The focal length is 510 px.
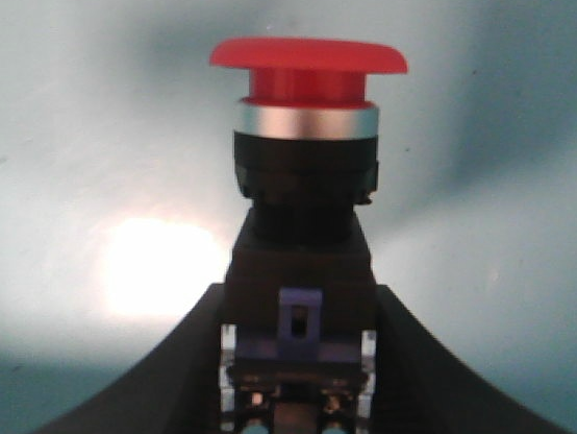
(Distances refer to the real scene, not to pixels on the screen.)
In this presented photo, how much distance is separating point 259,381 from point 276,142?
41 mm

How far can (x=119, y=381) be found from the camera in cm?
7.6

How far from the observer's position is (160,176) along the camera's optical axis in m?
0.15

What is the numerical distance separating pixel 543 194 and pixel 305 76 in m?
0.10

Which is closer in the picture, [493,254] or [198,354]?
[198,354]

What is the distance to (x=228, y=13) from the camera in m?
0.13

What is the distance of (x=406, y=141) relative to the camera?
14.5cm

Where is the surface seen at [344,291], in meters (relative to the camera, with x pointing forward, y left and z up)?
(0.094, -0.010, -0.014)

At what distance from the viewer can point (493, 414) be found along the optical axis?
6.8 cm

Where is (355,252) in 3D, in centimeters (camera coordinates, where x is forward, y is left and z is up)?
(9.5, -1.2, -0.7)

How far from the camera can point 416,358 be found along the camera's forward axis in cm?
8.3

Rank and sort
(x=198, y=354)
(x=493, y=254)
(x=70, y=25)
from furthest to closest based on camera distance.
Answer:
(x=493, y=254) > (x=70, y=25) > (x=198, y=354)

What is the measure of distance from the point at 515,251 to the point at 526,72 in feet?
0.17

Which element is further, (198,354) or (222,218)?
(222,218)

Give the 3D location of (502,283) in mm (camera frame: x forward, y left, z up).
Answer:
(161, -67, -21)

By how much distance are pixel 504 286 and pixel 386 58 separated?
0.10m

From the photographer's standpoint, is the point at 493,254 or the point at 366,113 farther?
the point at 493,254

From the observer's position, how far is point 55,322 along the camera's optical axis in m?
0.17

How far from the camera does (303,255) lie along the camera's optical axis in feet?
0.30

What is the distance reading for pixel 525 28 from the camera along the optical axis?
0.442 feet

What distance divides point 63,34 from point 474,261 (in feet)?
0.44

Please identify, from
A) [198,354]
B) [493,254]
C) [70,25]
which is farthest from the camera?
[493,254]

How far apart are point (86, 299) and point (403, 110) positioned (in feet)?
0.37
